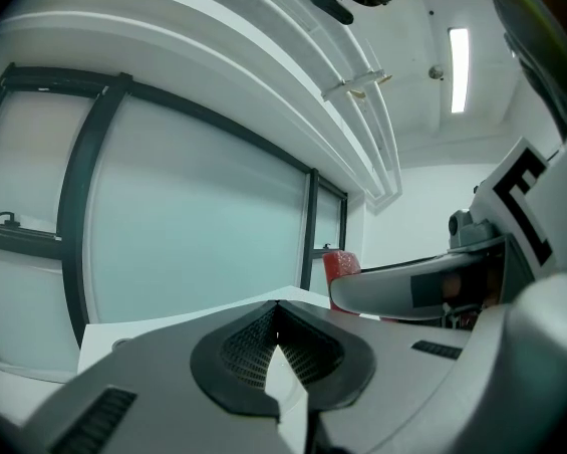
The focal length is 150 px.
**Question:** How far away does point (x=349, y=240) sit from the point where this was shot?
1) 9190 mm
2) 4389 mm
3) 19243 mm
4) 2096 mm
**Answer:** 4

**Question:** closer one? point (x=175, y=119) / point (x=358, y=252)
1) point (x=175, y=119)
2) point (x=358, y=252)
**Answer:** 1

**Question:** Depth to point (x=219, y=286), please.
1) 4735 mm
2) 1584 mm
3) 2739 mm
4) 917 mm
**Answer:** 4

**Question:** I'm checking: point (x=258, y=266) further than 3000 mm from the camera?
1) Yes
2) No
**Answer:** 2

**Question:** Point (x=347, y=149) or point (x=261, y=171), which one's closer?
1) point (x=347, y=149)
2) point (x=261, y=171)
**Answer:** 2

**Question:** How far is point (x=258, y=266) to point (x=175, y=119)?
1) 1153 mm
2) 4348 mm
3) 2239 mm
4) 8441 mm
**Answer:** 1

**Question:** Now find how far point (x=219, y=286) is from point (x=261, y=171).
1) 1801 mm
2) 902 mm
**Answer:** 2

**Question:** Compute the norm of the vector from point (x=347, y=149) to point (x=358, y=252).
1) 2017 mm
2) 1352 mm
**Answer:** 2

